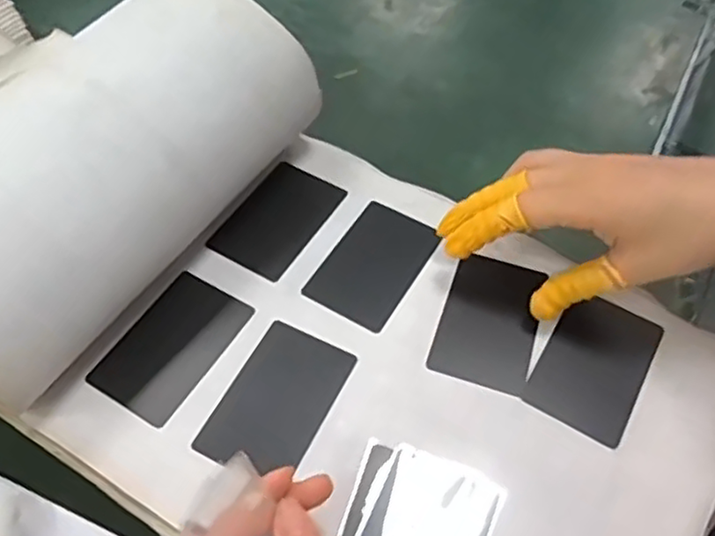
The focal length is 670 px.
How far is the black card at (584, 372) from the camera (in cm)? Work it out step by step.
Edge pixels: (624, 309), (567, 424)
Physical size ≈ 7.1 cm
Size in pixels = sqrt((624 - 567)^2 + (424 - 309)^2) = 128 px
Depth = focal length * physical size / size in pixels = 670 * 7.1 / 128 = 37.2 cm
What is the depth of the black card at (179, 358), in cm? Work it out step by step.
Edge pixels: (218, 289), (123, 405)
Physical size ≈ 8.4 cm
Size in pixels = sqrt((218 - 123)^2 + (405 - 289)^2) = 150 px
Depth = focal length * physical size / size in pixels = 670 * 8.4 / 150 = 37.5 cm
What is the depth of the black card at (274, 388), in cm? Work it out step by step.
Edge pixels: (293, 327), (214, 460)
Physical size ≈ 8.2 cm
Size in pixels = sqrt((293 - 214)^2 + (460 - 327)^2) = 155 px
Depth = focal length * physical size / size in pixels = 670 * 8.2 / 155 = 35.4 cm
